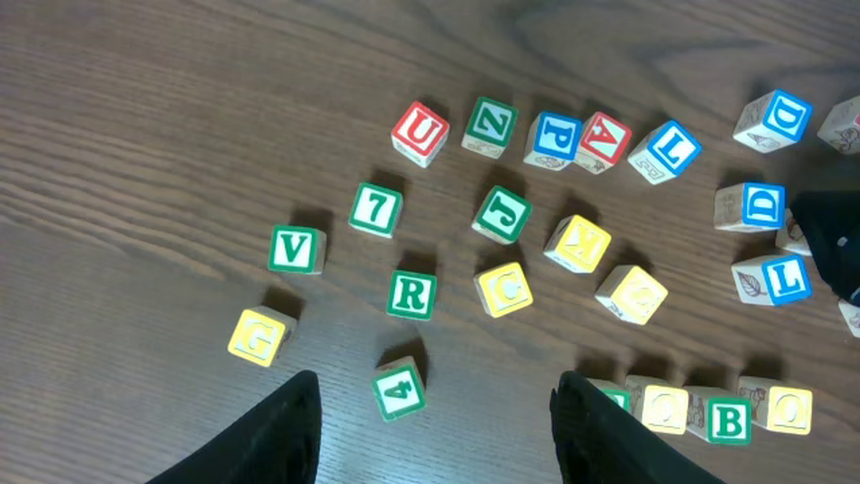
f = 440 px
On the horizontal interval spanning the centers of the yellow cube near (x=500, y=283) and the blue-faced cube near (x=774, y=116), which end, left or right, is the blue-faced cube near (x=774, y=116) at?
right
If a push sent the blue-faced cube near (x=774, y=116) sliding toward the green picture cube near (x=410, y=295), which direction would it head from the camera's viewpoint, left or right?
left
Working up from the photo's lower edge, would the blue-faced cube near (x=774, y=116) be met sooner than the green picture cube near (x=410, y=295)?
no
